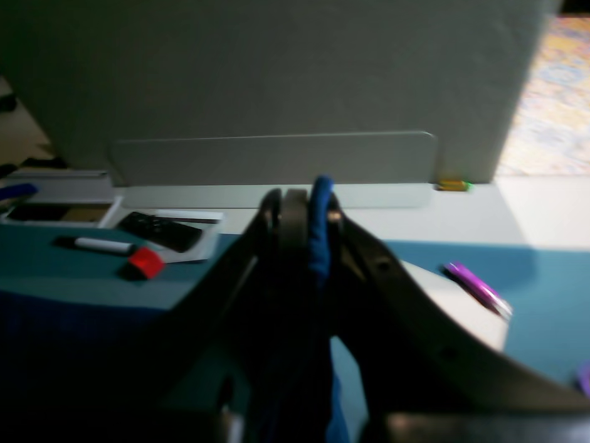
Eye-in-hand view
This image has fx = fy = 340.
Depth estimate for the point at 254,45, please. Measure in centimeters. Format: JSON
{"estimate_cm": 43.8}
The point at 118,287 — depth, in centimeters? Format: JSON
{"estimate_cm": 47.8}
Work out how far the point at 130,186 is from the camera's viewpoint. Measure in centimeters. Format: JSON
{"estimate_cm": 62.5}
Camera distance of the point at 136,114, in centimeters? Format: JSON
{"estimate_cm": 52.5}
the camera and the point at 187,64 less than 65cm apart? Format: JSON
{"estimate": true}
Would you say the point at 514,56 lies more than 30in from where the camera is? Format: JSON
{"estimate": false}
